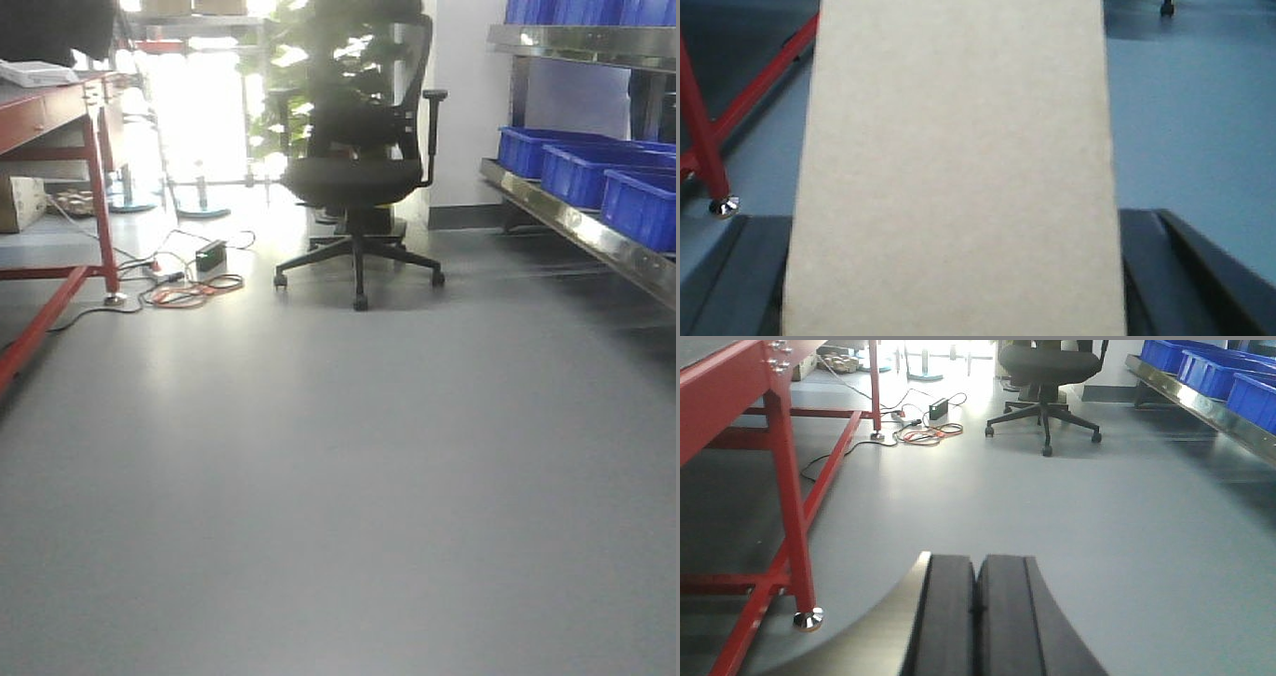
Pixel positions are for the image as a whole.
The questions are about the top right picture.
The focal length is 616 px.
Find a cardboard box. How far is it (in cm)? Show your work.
Location: (955, 118)
Opposite edges: (809, 105), (1108, 105)
Size in pixels = 1108 - 809 = 299 px
Physical size: about 4.3 cm
Depth = focal length * physical size / size in pixels = 616 * 4.3 / 299 = 8.9 cm
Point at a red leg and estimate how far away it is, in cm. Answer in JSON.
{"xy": [681, 81], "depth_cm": 142.5}
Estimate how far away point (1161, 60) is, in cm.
216.8
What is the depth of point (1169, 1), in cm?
242.3
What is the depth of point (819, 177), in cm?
8.6
